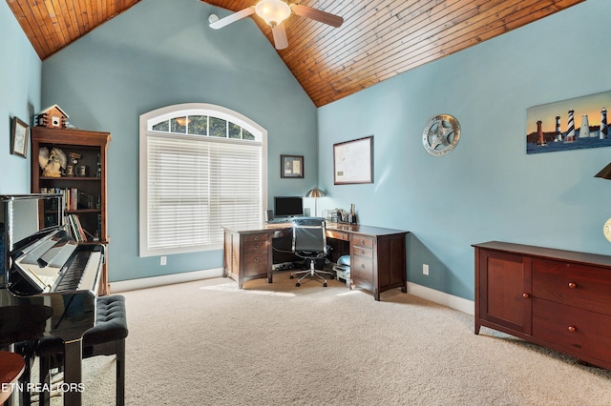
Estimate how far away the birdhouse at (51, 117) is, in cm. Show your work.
Opposite edges: (35, 116), (68, 116)
Real span ≈ 33.9 cm
Apparent span = 68 − 35 = 33 px
Focal length ≈ 300 px
Distance = focal length × real span / apparent span = 300 × 33.9 / 33 = 308.2 cm
